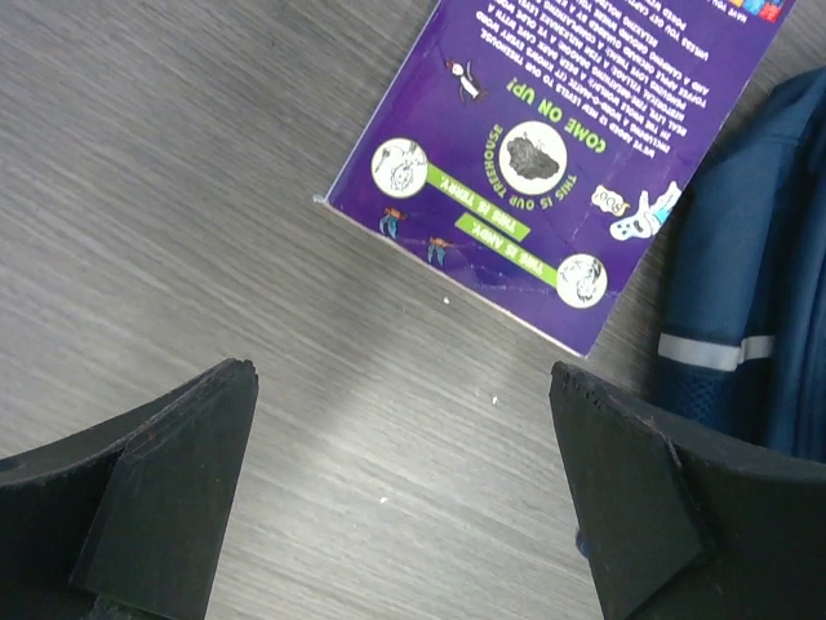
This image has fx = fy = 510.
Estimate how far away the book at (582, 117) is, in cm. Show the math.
Real span: about 12.9 cm
Opposite edges: (425, 26), (688, 179)
Apparent span = sqrt((688 - 425)^2 + (179 - 26)^2) = 304 px
Distance = focal length * real span / apparent span = 510 * 12.9 / 304 = 21.6 cm
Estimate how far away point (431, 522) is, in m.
0.252
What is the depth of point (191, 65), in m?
0.202
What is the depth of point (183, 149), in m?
0.207
